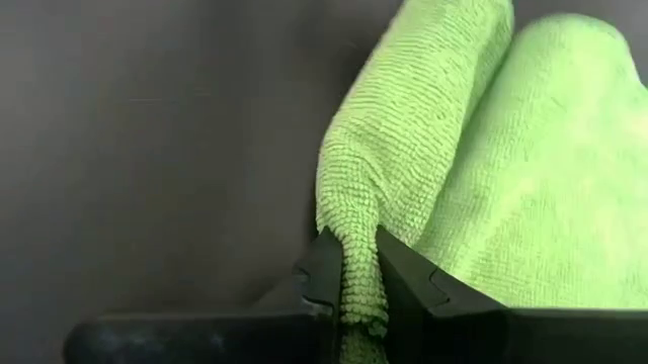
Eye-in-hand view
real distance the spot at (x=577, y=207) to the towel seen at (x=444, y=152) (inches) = 3
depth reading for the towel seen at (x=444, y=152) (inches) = 4
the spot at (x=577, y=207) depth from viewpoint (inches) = 6
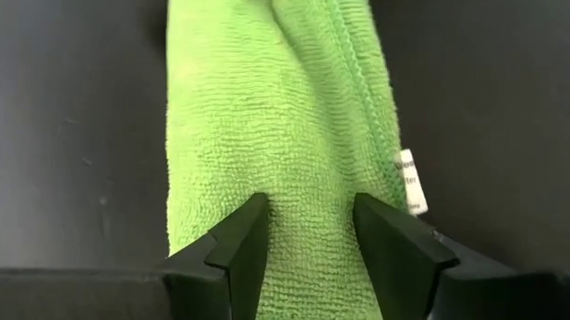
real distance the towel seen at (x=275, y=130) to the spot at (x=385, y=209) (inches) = 2
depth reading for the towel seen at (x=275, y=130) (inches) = 4
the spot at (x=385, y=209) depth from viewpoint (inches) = 3
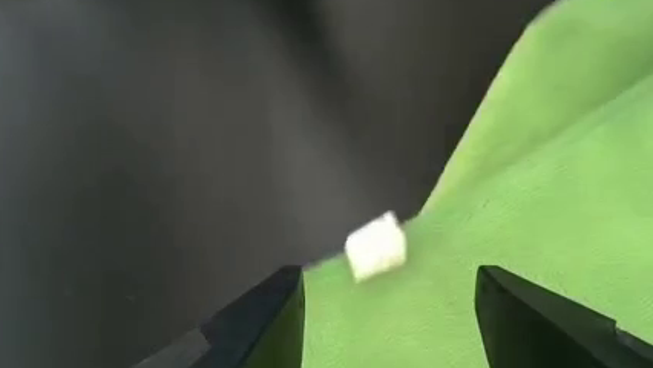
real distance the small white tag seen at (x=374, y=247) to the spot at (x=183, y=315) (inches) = 4
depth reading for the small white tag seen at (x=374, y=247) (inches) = 8
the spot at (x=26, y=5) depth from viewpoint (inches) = 14
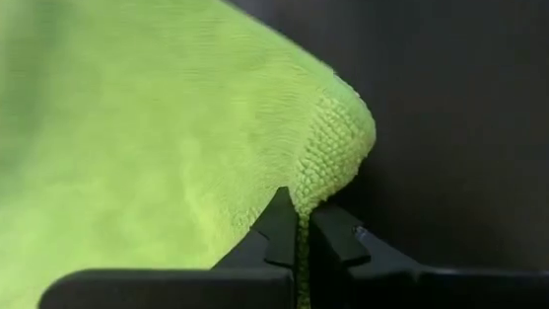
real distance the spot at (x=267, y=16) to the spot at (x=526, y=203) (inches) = 7
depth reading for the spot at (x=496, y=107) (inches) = 6
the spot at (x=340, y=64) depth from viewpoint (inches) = 7
